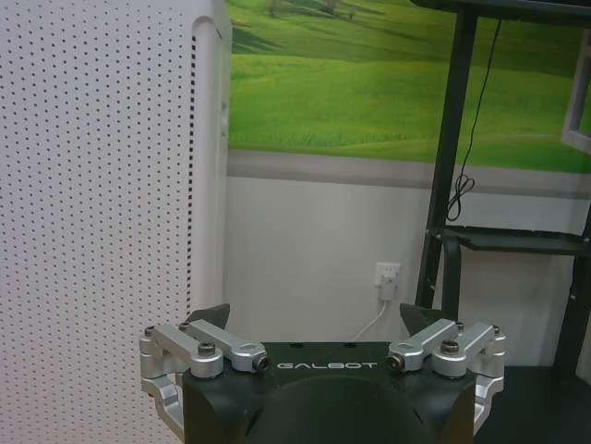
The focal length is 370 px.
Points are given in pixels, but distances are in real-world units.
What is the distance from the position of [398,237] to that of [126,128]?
0.90 m

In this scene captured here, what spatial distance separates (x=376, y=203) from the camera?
1198 mm

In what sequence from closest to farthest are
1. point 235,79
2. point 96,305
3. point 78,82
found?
point 78,82 → point 96,305 → point 235,79

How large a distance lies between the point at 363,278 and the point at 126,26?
97.6cm

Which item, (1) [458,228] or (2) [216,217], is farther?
(1) [458,228]

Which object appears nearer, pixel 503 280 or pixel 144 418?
pixel 144 418

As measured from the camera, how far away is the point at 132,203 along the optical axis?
649 mm

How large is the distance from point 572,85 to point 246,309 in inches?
50.54

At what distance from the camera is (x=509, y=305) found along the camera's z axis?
4.229 feet

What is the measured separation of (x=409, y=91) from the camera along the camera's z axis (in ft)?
3.70

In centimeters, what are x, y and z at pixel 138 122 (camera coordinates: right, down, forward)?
(-27.1, -18.1, 62.1)

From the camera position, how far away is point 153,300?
686 millimetres

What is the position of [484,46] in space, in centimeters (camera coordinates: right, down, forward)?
(57.6, -55.7, 110.5)

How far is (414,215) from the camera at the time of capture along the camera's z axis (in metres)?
1.21

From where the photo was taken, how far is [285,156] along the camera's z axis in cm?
115.9

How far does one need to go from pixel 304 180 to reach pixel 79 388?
2.625 feet

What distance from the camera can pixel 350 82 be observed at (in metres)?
1.12

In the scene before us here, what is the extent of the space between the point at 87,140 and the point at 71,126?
34 mm

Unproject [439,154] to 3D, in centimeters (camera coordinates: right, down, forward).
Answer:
(41.2, -21.5, 104.9)

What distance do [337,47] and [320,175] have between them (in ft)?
1.27

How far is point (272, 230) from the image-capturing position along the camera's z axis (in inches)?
47.58

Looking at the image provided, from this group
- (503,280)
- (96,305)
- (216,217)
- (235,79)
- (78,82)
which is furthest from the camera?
(503,280)

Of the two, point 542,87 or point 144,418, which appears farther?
point 542,87
